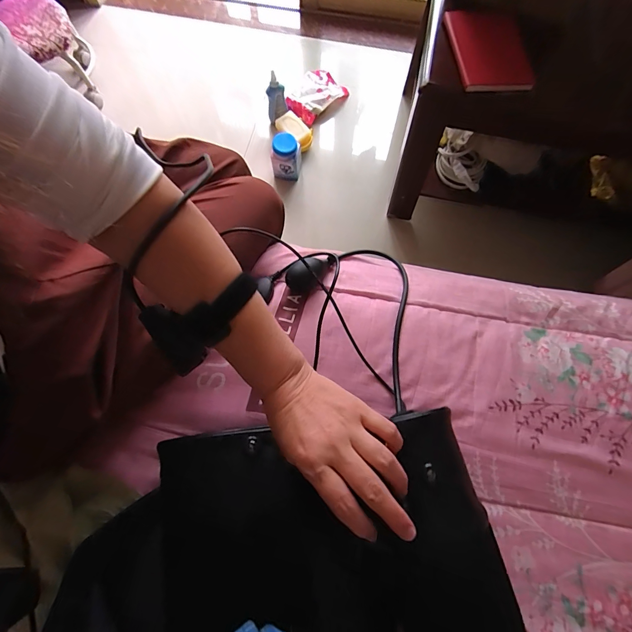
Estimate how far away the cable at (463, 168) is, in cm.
100.1
